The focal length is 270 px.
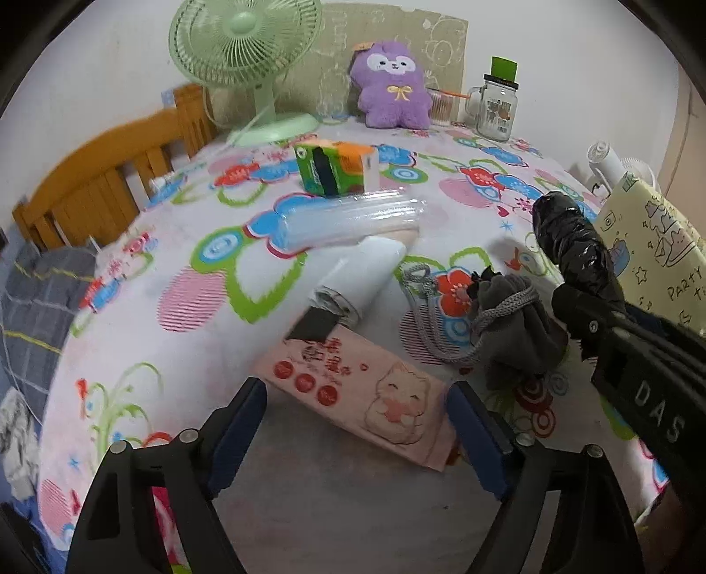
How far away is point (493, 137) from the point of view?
41.2cm

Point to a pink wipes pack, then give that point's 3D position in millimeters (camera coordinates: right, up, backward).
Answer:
(366, 389), at (5, -33, -109)

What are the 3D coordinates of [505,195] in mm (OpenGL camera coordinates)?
(167, 126, -252)

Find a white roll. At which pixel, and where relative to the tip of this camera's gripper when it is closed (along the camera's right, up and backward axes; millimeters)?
(358,278), offset (1, 51, -20)

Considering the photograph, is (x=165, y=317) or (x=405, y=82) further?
(x=405, y=82)

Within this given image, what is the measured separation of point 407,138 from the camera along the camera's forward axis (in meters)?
0.365

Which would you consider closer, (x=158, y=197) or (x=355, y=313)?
(x=355, y=313)

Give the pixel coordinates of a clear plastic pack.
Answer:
(349, 221)

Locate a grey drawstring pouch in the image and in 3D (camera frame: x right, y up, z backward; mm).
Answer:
[516, 327], at (73, -8, -108)

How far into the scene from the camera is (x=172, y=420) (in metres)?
0.109

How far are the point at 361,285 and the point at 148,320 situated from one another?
0.148 metres

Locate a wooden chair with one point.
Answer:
[102, 190]

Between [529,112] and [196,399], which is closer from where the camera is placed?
[196,399]

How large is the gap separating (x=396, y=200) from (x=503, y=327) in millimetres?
125

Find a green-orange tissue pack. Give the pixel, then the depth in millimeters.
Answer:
(336, 170), 198 millimeters

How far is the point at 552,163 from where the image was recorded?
1.248 ft

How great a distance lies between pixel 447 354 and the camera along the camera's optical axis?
0.136 metres

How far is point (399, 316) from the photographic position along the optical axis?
0.151 meters

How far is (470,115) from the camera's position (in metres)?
0.455

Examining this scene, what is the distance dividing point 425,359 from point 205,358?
11.9 centimetres

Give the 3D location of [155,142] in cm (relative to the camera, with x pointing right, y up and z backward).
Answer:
(-45.8, 38.0, -40.5)

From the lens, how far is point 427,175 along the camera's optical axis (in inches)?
10.66

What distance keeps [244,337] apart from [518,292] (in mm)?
145
